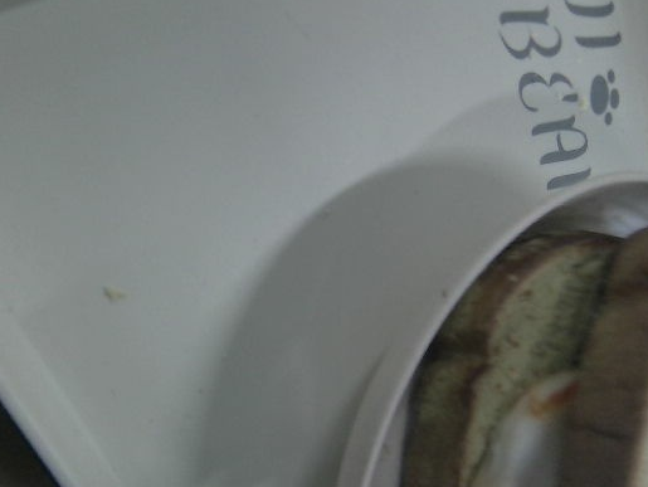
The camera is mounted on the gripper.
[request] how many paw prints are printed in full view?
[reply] there is one paw print.
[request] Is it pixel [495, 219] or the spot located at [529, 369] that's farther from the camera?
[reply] Pixel [495, 219]
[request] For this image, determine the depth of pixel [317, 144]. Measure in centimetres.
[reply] 16.0 centimeters
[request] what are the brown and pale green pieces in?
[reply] they're in a round white container.
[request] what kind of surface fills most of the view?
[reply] a smooth white surface
